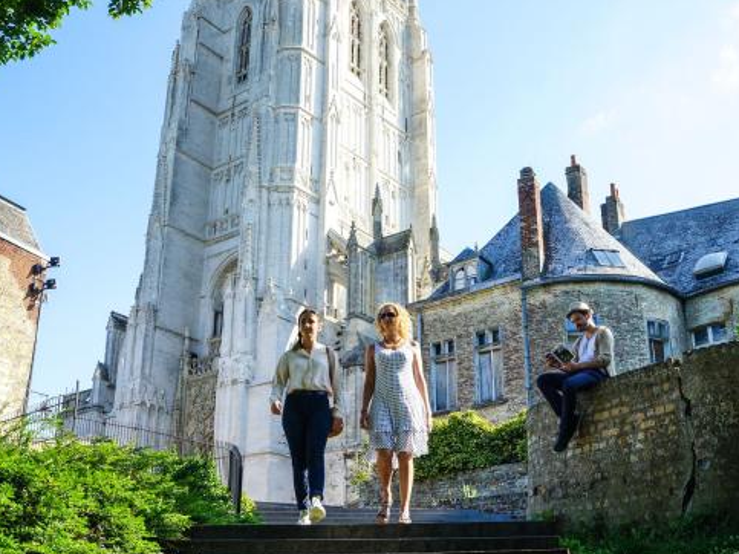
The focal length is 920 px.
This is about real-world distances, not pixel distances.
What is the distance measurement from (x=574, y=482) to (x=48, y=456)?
19.4 ft

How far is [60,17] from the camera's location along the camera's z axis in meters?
11.3

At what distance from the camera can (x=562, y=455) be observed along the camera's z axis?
1109 centimetres

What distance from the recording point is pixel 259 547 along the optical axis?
6394 mm

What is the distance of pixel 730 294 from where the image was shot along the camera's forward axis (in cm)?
2496

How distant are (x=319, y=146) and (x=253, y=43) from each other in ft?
28.4

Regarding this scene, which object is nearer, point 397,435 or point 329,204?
point 397,435

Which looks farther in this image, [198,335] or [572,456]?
[198,335]

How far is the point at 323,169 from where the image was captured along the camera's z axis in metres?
43.9

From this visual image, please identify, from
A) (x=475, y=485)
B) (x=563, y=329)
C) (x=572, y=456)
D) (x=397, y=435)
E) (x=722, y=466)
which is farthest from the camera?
(x=563, y=329)

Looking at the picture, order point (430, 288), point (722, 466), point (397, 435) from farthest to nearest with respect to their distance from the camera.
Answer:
point (430, 288) → point (722, 466) → point (397, 435)

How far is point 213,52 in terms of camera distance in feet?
169

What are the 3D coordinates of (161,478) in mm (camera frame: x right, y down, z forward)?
(-2215, 2142, 9694)

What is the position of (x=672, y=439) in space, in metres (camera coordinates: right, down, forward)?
(3.19, 1.72, 9.70)

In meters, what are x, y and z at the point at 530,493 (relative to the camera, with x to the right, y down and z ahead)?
(2.08, 2.80, 11.88)

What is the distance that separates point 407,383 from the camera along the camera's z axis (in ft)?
25.3

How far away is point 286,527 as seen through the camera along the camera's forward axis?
290 inches

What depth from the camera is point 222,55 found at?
5195cm

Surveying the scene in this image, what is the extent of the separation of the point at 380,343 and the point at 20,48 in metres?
6.30

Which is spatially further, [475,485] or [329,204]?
[329,204]

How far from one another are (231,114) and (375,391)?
43.9m

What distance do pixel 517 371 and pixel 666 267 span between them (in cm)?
605

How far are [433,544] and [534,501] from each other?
5.62 metres
